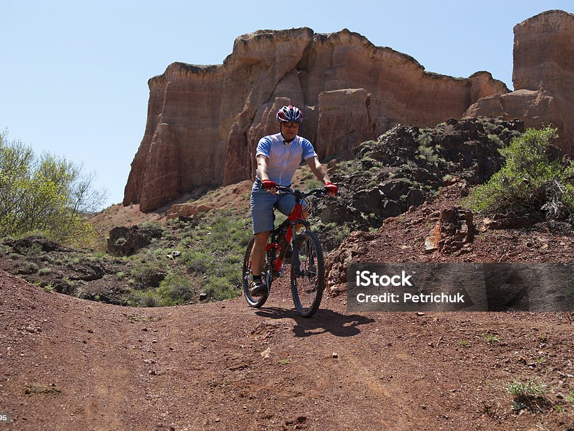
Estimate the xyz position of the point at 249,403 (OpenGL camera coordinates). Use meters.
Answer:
(-0.27, -1.33, -3.73)

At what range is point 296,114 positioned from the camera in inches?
234

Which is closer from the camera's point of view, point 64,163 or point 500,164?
point 500,164

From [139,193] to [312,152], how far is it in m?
37.8

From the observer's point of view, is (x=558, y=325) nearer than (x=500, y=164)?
Yes

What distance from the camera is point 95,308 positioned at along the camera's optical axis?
21.0 feet

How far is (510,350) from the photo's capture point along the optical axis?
3.92m

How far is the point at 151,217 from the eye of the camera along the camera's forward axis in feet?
120

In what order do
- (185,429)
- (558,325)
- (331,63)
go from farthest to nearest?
(331,63) → (558,325) → (185,429)

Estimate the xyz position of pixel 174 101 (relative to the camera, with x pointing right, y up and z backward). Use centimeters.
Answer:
(-831, 842, -3867)

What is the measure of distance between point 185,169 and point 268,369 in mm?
35304

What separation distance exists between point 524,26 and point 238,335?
32113 millimetres

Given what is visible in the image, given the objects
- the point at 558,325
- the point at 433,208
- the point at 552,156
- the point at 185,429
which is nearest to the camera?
the point at 185,429

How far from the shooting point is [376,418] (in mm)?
3263

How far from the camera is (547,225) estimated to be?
6.75m

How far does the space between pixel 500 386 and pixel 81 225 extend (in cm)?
2196

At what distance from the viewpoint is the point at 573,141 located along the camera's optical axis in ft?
93.9

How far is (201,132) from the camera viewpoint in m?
38.3

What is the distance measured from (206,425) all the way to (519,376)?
6.93 ft

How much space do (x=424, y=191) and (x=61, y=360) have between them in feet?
33.1

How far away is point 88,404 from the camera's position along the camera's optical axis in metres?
3.59

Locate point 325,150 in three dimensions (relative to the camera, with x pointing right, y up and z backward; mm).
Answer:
(2156, 3603, -29043)

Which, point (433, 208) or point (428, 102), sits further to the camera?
point (428, 102)
